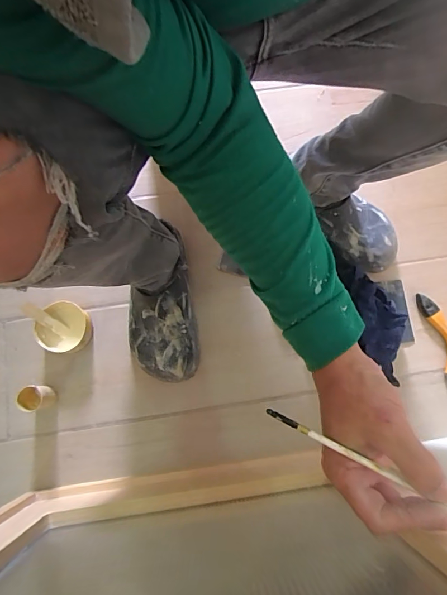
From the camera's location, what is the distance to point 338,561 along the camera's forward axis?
617 millimetres

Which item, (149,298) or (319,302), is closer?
(319,302)

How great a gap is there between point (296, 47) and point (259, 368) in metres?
0.47

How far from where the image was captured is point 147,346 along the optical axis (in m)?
0.64

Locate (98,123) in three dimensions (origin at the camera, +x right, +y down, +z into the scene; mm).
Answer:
(-89, -125, 280)

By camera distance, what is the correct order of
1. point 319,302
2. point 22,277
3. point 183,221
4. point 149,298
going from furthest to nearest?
point 183,221 > point 149,298 > point 319,302 > point 22,277

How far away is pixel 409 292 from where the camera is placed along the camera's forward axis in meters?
0.71

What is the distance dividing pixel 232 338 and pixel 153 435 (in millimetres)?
208

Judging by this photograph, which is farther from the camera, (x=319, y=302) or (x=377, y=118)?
(x=377, y=118)

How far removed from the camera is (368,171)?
53.0 cm

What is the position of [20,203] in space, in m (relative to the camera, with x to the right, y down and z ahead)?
(-0.123, -0.057, 0.238)

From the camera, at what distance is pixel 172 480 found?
23.61 inches

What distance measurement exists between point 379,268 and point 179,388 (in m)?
0.40

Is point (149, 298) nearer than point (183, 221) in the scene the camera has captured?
Yes

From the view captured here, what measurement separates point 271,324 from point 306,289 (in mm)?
377

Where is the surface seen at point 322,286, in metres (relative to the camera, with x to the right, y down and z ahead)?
(0.084, -0.009, 0.334)

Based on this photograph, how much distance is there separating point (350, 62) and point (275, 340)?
1.417 feet

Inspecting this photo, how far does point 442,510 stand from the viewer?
269 millimetres

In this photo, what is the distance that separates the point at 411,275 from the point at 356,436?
1.678 ft

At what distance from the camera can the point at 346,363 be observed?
313mm

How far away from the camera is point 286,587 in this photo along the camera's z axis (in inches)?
24.23

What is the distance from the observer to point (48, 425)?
0.65 metres

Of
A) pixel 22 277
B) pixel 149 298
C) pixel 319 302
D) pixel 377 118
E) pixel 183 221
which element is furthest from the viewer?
pixel 183 221
